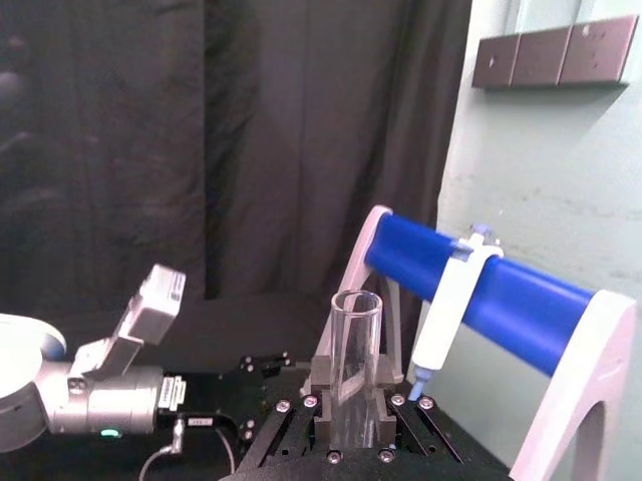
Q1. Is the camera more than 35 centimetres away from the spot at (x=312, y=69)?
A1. yes

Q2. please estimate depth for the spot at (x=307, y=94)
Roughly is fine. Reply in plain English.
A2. It's about 74 centimetres away.

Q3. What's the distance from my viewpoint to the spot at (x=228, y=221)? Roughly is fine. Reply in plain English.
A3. The depth is 78 centimetres.

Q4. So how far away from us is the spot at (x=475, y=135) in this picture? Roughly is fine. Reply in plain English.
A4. I'd estimate 81 centimetres.

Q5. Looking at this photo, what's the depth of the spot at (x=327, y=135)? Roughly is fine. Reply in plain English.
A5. Around 79 centimetres.

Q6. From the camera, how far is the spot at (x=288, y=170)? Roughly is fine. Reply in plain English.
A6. About 79 centimetres from the camera.

